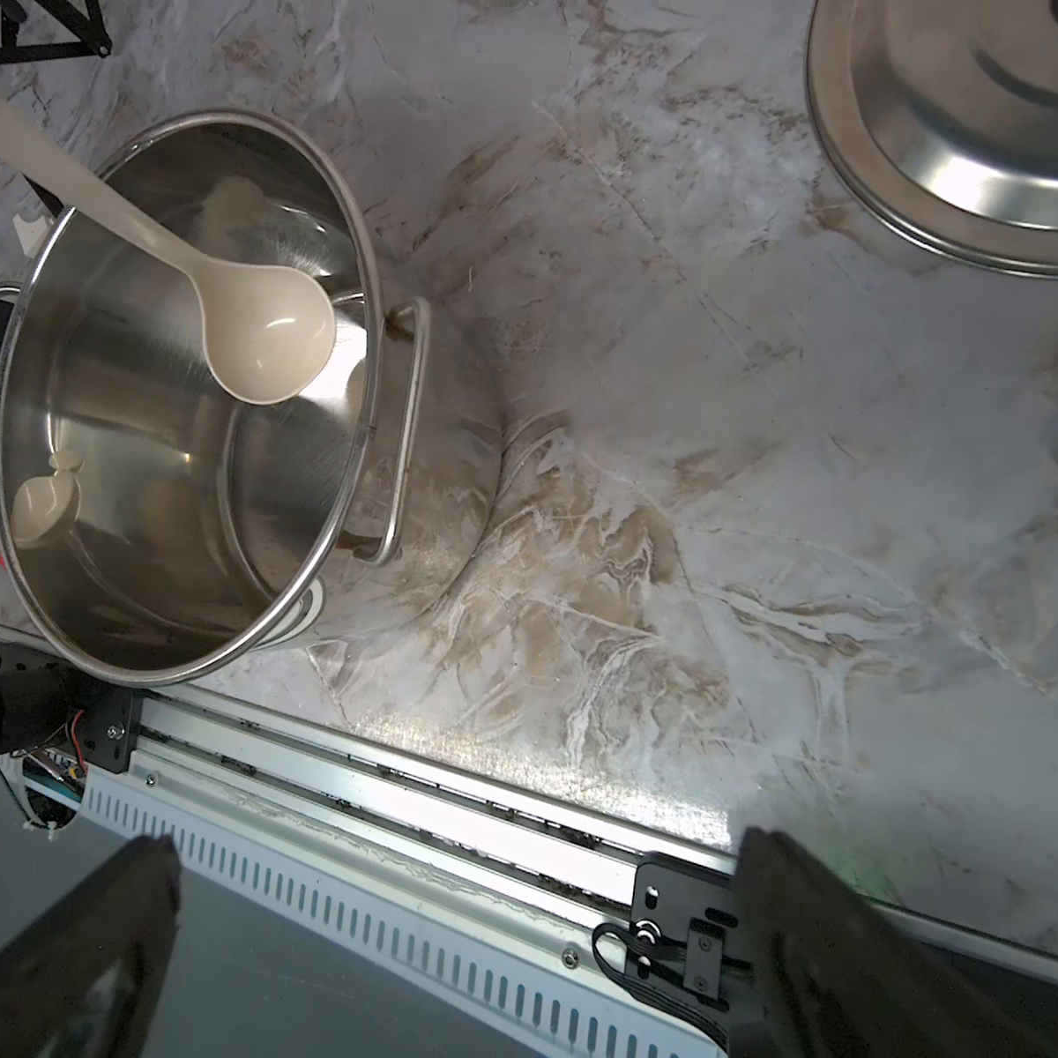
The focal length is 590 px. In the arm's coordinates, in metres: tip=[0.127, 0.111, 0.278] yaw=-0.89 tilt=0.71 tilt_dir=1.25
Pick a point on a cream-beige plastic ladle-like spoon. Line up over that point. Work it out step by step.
Cream-beige plastic ladle-like spoon: at (261, 338)
Spot straight below the gripper: (665, 678)
Offset right in the image ≈ -0.191 m
Offset up in the image ≈ 0.171 m
Image right, in the arm's axes = (cos(yaw), sin(yaw)) = (cos(-0.89), sin(-0.89)) = (0.629, -0.777)
Image up, in the arm's axes = (-sin(yaw), cos(yaw)) = (0.777, 0.629)
Move = offset right · image right + offset up · image up = -0.191 · (0.629, -0.777) + 0.171 · (0.777, 0.629) = (0.013, 0.256) m
Goal = tip + move = (0.127, 0.111) + (0.013, 0.256) = (0.140, 0.367) m
Length of the move = √(0.013² + 0.256²) = 0.256 m
Lined up already (within 0.02 m)? 0.256 ≥ 0.02, so no
